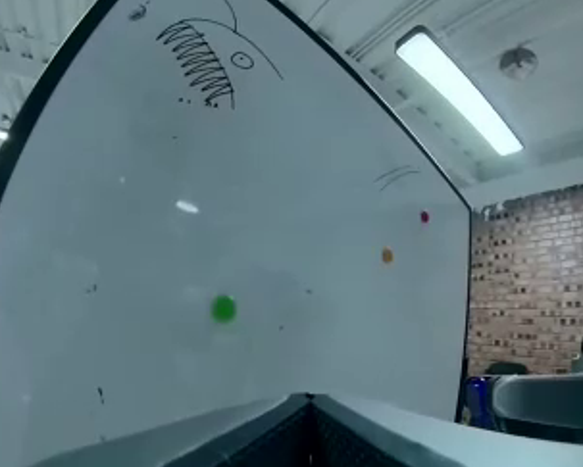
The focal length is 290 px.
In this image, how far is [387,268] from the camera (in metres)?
0.57

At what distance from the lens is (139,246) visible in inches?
11.03

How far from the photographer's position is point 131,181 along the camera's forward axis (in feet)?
0.93

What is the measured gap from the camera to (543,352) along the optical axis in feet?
5.21

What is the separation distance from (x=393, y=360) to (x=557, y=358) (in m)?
2.02

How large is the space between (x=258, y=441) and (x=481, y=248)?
2850 mm

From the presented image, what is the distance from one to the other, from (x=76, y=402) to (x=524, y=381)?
14.19 inches

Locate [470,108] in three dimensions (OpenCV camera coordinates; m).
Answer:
(1.028, -0.751, 1.466)

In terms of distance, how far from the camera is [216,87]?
1.178 ft

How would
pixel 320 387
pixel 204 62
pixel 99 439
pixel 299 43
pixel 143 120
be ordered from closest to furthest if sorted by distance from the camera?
1. pixel 99 439
2. pixel 143 120
3. pixel 204 62
4. pixel 320 387
5. pixel 299 43

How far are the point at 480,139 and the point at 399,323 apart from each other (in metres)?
2.44

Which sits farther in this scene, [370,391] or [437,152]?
[437,152]

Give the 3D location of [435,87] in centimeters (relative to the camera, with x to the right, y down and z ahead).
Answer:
(77.1, -81.3, 140.2)

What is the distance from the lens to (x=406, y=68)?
5.879 feet

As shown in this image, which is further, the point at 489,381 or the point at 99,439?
the point at 99,439

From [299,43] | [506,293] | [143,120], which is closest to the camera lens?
[143,120]

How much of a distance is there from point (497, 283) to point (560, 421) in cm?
255.9

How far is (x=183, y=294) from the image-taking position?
0.995ft

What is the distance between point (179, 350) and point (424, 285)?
1.973 ft

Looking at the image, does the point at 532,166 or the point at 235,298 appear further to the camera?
the point at 532,166

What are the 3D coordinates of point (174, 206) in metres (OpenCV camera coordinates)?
(-0.128, -0.030, 0.309)

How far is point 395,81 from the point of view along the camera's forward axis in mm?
1932

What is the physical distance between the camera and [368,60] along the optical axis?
5.947 feet
